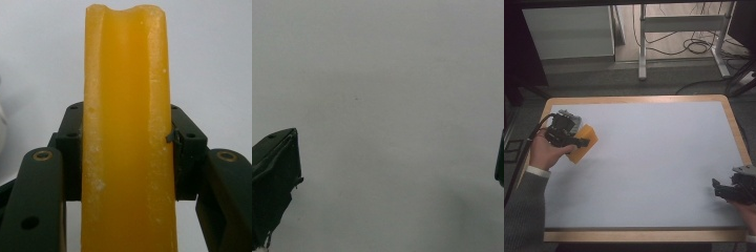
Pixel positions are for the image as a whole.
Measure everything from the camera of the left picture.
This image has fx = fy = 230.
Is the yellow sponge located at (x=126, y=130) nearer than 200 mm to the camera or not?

yep

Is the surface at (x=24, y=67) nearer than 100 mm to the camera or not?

nope

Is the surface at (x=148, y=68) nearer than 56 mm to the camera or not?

nope

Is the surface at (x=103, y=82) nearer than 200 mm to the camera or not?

yep

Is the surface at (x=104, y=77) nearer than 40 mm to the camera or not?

nope

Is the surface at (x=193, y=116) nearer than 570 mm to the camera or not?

yep

